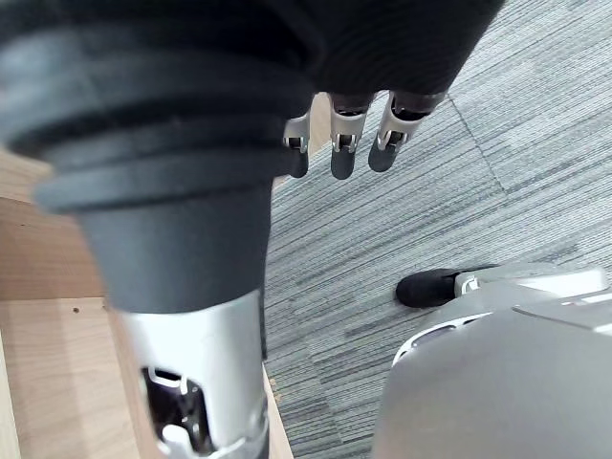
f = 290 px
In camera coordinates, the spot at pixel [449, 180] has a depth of 22.7 inches.
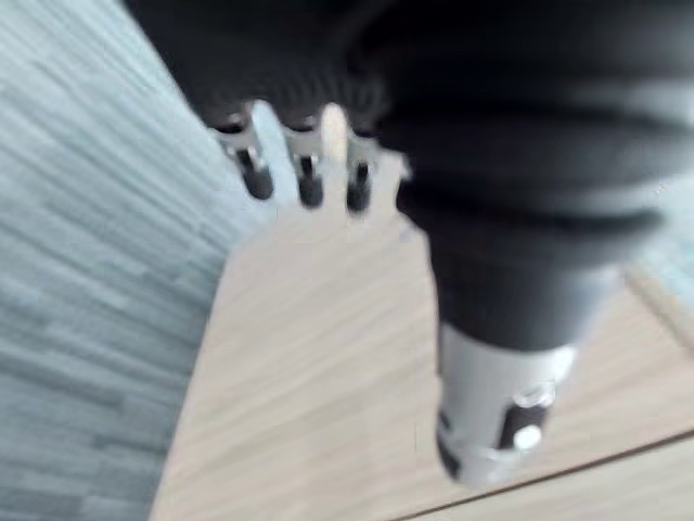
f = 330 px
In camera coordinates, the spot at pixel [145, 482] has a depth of 23.9 inches.
